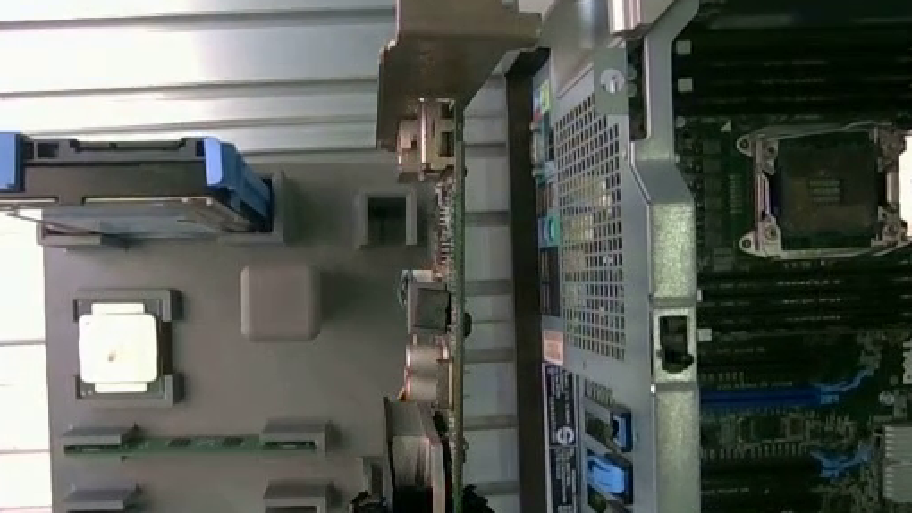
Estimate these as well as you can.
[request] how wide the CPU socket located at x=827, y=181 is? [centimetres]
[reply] around 8.1cm
